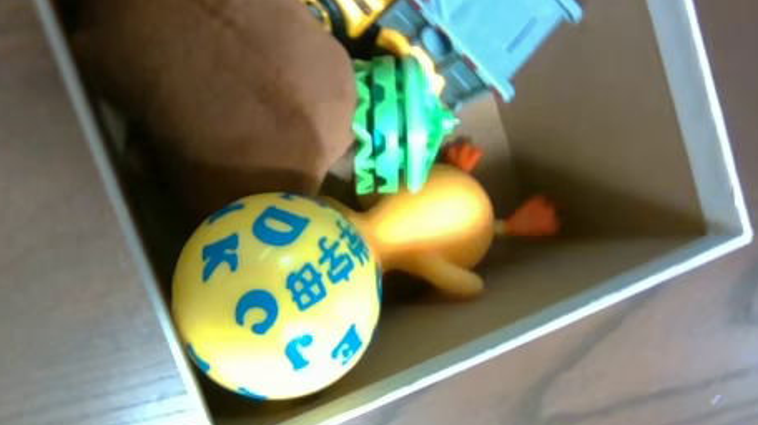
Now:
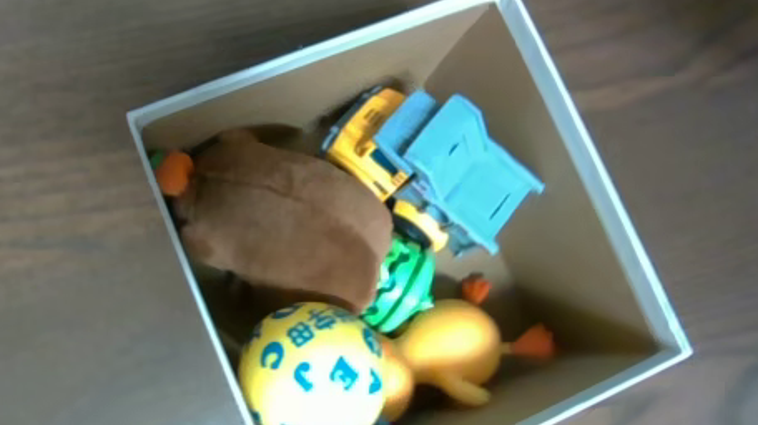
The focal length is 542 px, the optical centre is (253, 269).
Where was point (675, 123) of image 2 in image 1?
out of view
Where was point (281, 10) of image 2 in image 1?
out of view
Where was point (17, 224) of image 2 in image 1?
out of view
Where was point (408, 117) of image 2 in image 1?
out of view
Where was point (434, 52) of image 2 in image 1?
out of view
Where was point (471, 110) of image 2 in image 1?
out of view
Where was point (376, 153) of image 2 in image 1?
out of view
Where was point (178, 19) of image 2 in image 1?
out of view
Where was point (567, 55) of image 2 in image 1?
out of view
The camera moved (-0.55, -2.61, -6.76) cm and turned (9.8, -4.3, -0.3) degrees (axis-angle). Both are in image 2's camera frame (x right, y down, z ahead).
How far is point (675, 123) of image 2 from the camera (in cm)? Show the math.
Match in image 1: out of view, so can't triangulate
Depth ≈ 35.8 cm
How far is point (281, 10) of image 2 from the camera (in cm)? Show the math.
Match in image 1: out of view, so can't triangulate
Depth ≈ 34.3 cm
